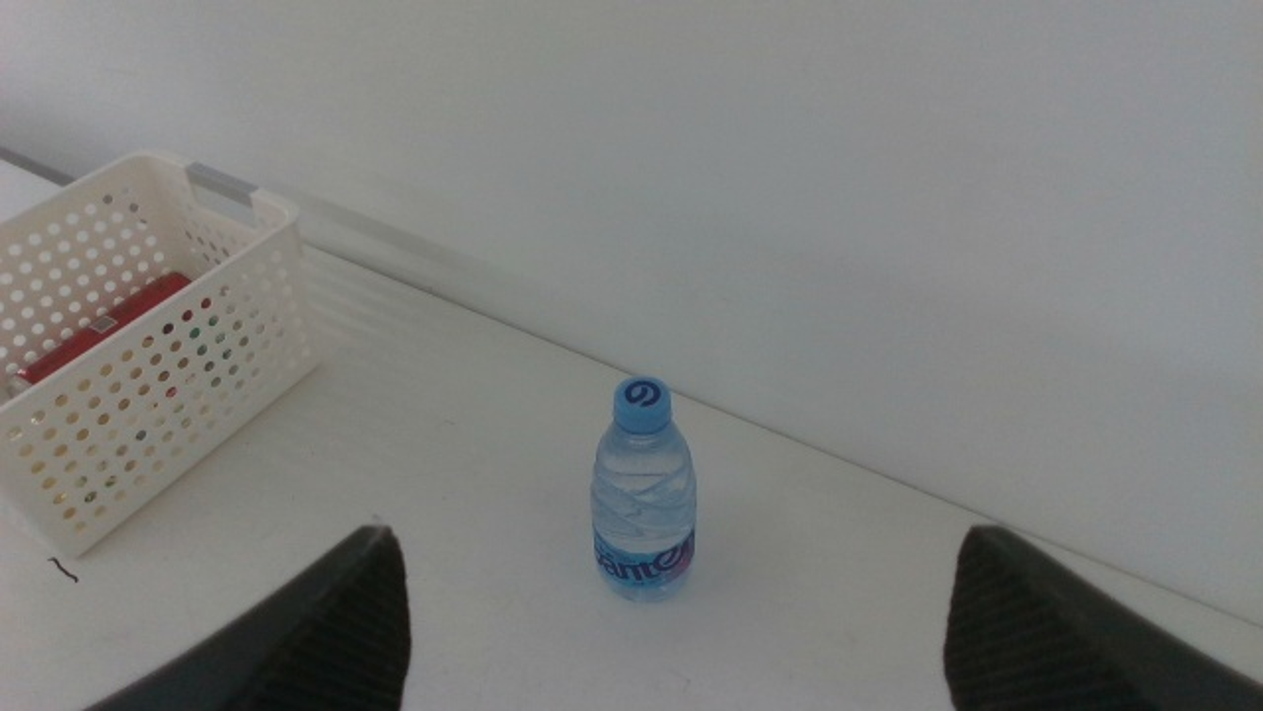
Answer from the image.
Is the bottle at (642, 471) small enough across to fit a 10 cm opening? yes
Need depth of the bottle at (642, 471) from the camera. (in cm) 49.8
